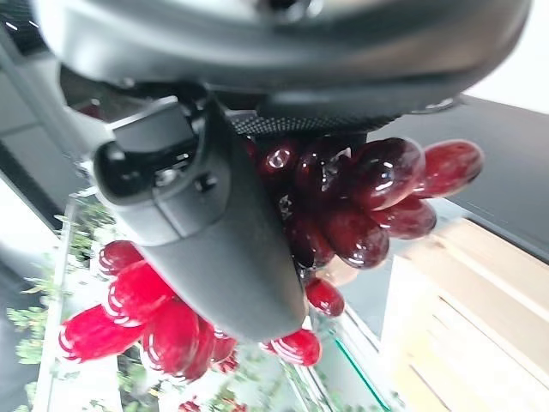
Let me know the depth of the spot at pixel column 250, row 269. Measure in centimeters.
Estimated at 7.4 centimeters.

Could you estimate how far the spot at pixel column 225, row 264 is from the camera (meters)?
The camera is 0.069 meters from the spot at pixel column 225, row 264.

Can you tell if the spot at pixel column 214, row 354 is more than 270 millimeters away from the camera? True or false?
False

